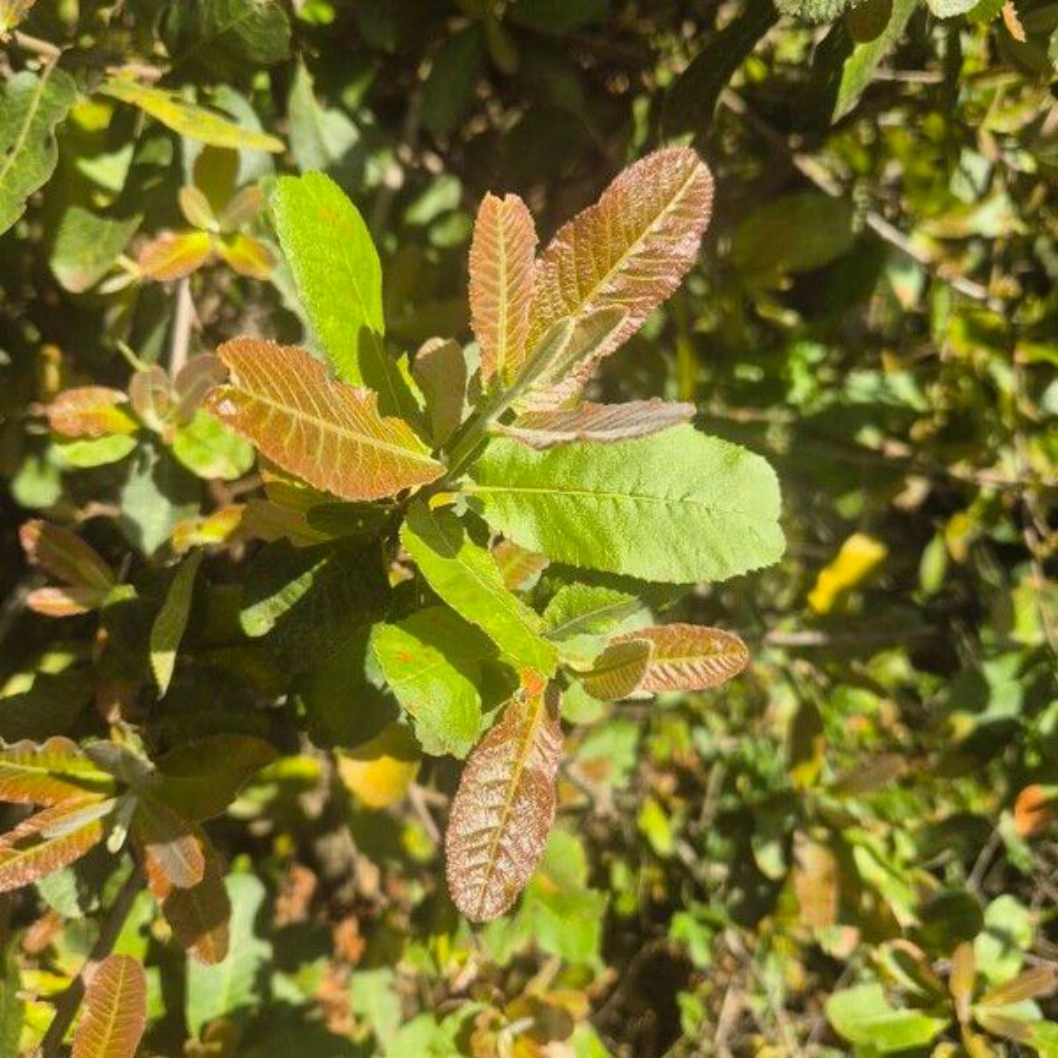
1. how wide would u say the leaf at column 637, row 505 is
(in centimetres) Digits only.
2.5
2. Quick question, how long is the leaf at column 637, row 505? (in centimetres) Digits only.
5.7
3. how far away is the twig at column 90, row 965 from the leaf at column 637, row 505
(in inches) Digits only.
6.9
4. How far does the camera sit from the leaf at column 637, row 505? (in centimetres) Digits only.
29.1
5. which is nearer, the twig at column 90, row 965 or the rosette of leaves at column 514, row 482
rosette of leaves
